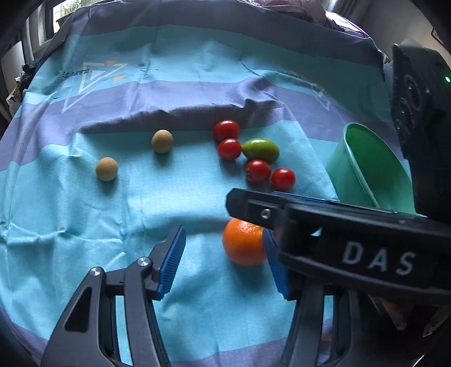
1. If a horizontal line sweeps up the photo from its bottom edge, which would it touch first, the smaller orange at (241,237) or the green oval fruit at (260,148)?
the smaller orange
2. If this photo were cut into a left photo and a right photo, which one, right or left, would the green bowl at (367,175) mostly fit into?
right
